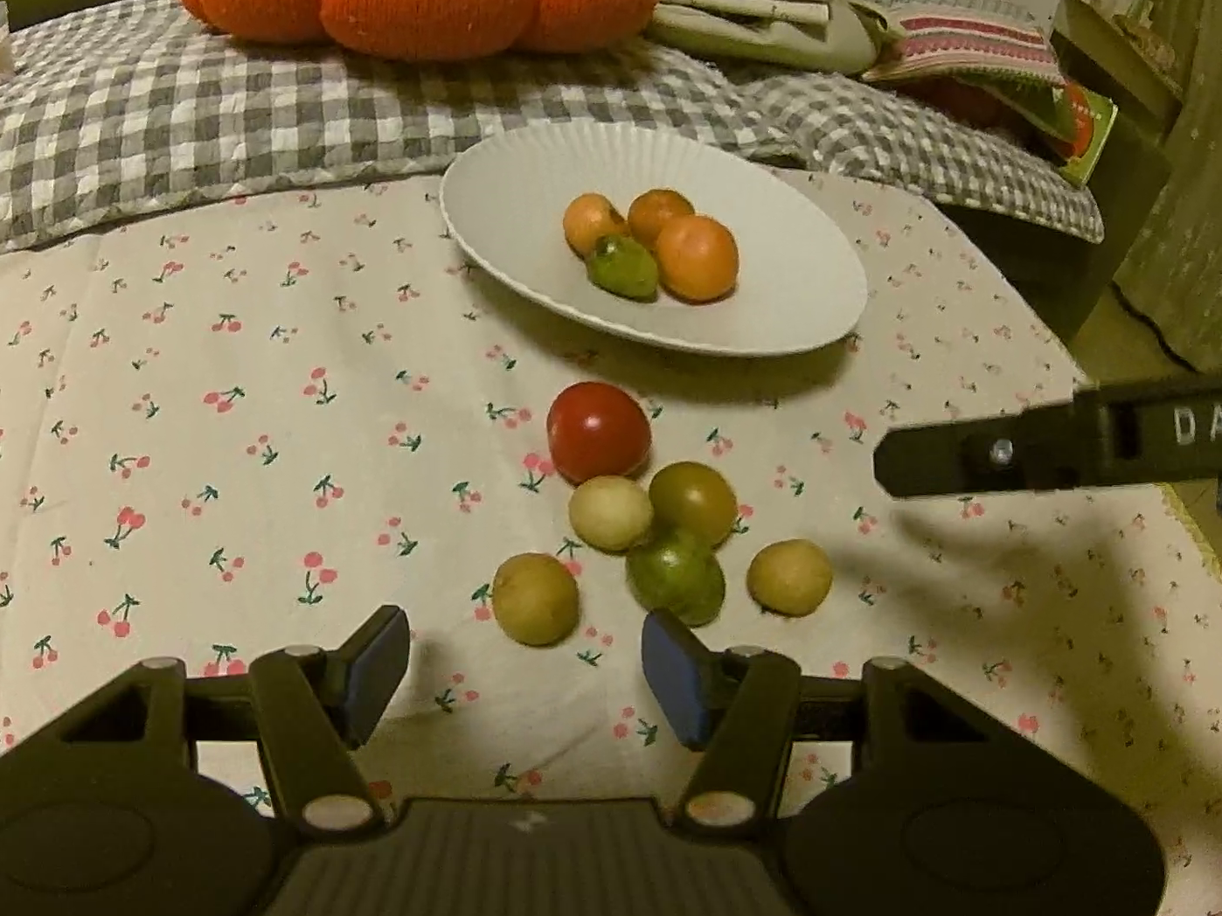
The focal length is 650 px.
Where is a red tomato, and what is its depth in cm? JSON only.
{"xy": [599, 432], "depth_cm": 22.1}
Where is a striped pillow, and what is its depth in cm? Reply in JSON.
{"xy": [948, 30], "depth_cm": 46.2}
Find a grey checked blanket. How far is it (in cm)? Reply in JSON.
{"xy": [188, 117], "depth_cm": 30.4}
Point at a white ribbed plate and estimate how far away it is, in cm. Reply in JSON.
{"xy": [791, 222], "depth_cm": 32.8}
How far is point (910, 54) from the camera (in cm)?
48.8
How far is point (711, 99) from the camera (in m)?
0.42
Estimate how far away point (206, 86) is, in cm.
31.1
